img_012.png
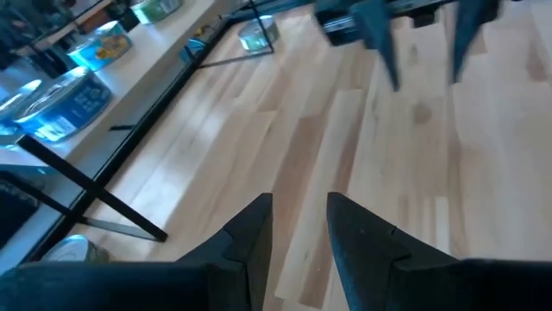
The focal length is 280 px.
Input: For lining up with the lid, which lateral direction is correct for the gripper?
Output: Left.
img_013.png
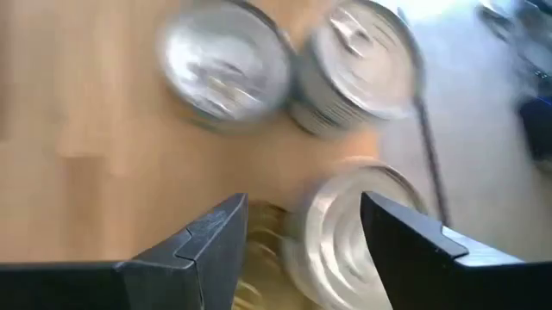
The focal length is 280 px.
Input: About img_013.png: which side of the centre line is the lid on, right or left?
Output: Right.
